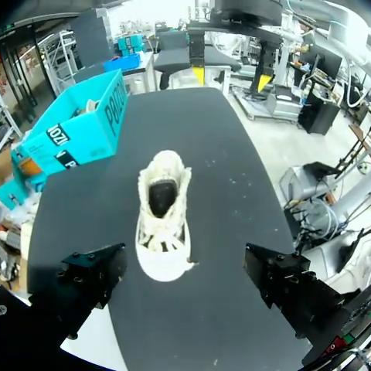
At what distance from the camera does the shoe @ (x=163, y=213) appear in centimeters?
26.2
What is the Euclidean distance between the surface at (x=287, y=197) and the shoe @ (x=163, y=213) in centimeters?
106.4
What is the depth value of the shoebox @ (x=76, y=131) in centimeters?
33.1
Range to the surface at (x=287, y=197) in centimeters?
100.5
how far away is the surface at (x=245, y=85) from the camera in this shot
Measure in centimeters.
225.6
